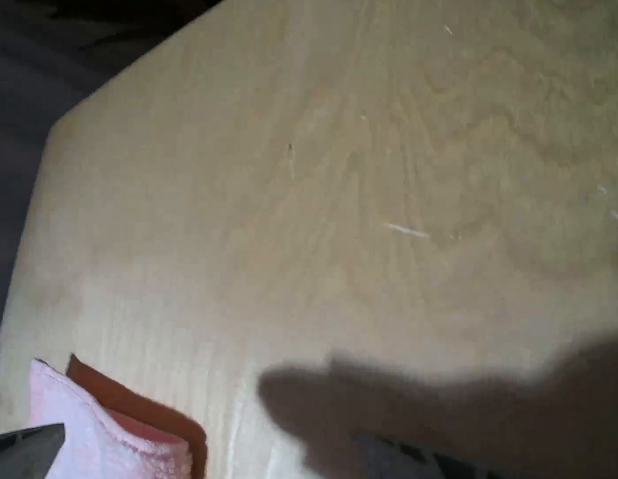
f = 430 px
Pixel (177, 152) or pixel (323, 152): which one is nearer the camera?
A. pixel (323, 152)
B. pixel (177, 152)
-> A.
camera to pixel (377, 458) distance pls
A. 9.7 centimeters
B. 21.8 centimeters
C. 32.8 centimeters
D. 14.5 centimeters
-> A.
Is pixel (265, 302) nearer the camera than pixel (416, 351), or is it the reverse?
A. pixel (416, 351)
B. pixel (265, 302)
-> A.
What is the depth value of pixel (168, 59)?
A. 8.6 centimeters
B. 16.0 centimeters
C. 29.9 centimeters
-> C.
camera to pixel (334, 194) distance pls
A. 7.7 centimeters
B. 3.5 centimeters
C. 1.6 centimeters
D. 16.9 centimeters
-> D.
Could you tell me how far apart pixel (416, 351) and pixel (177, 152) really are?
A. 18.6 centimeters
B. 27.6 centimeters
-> A.
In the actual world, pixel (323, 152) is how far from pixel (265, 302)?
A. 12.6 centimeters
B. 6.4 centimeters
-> B.
